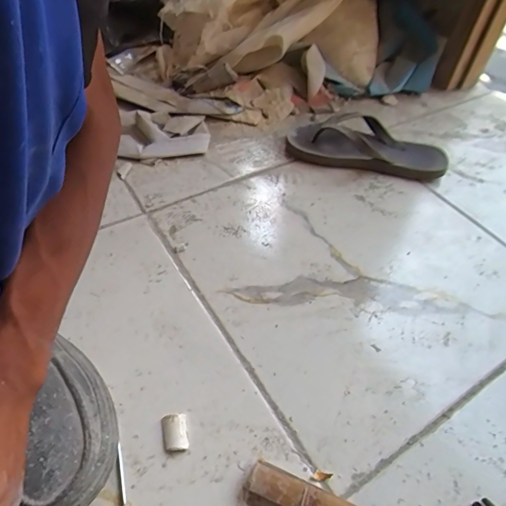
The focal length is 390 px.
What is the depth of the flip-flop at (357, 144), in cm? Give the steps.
Edge pixels: (286, 136), (448, 161)
Physical size ≈ 27.1 cm
Apparent size = √((448 - 286)² + (161 - 136)²) = 164 px
Distance = focal length · physical size / apparent size = 390 · 27.1 / 164 = 64.4 cm
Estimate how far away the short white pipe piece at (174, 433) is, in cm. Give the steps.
Edge pixels: (174, 413), (174, 452)
Physical size ≈ 3.4 cm
Apparent size = 452 - 413 = 39 px
Distance = focal length · physical size / apparent size = 390 · 3.4 / 39 = 34.0 cm
